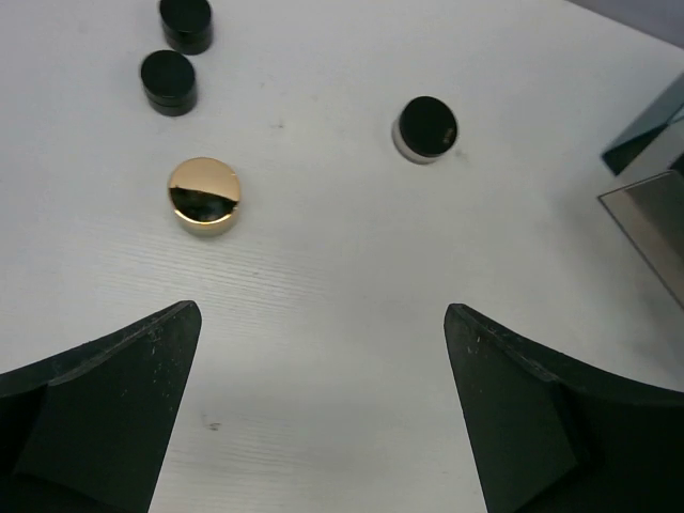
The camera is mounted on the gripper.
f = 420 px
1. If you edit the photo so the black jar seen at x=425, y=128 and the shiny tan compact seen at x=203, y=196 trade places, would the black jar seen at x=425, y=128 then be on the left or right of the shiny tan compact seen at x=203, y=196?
Left.
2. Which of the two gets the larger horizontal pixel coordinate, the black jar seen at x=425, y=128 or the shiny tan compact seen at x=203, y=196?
The black jar.
